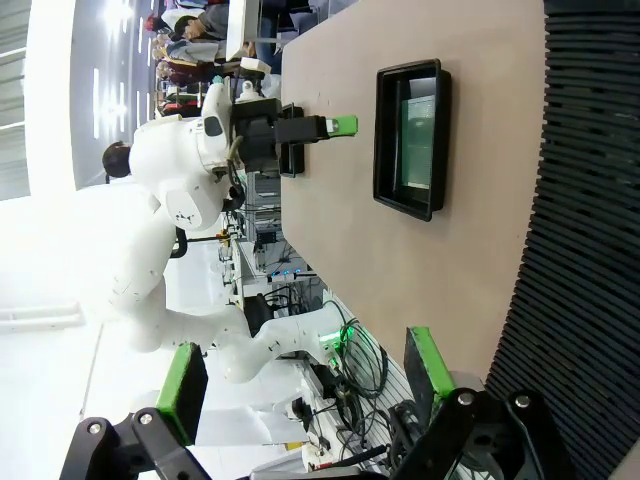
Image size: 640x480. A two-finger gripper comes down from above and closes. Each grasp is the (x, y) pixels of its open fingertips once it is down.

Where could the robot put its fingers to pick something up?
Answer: [[405, 49], [407, 92]]

